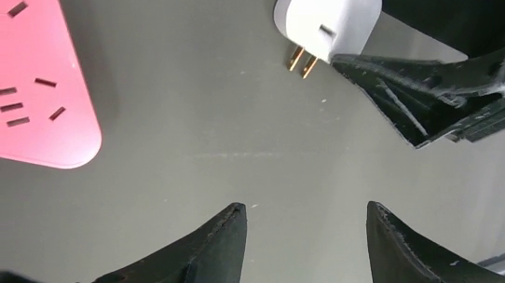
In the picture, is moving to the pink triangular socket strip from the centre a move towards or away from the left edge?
towards
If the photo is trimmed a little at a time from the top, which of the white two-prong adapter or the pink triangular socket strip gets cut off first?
the white two-prong adapter
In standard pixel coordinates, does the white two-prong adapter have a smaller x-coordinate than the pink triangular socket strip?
no
